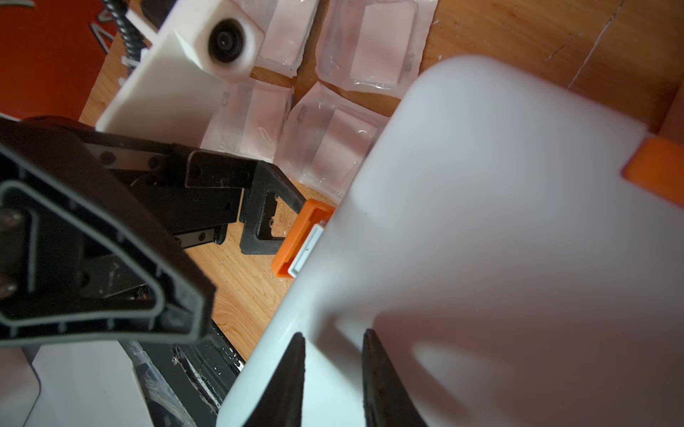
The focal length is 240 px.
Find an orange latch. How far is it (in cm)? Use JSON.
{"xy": [300, 241], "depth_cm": 13.0}
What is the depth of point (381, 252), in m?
0.093
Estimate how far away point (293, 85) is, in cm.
28.0
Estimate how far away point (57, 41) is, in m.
0.369
